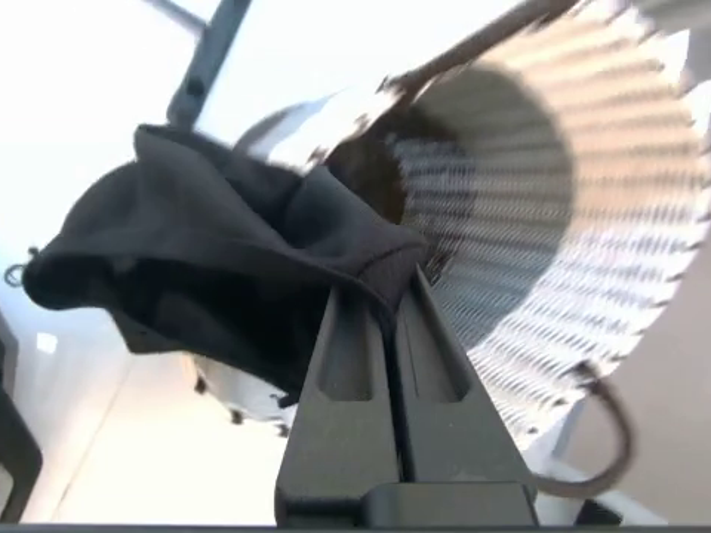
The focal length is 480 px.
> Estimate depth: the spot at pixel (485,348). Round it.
53 cm
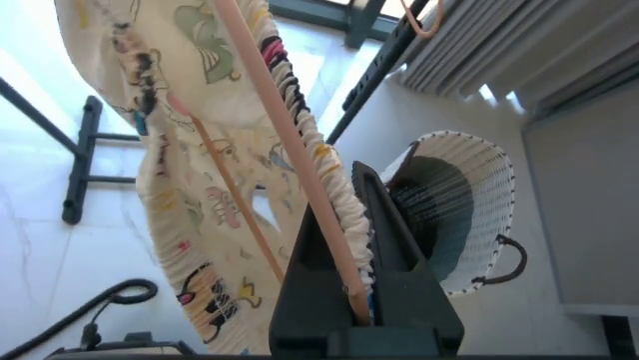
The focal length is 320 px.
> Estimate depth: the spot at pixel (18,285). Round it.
80 cm
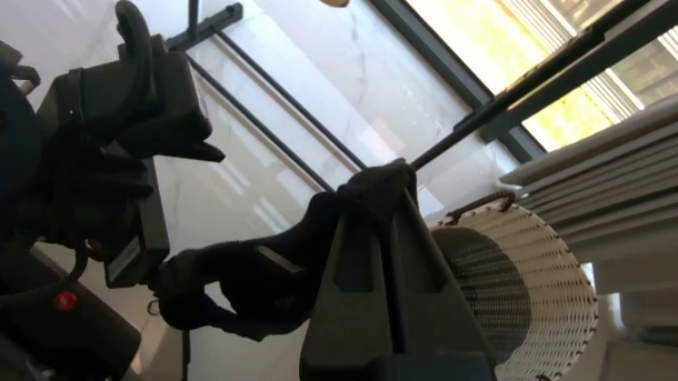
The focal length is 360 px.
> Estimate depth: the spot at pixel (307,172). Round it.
101 cm
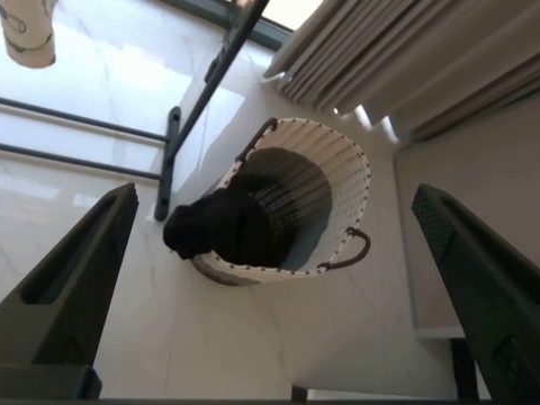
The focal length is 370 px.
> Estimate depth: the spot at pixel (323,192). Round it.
108 cm
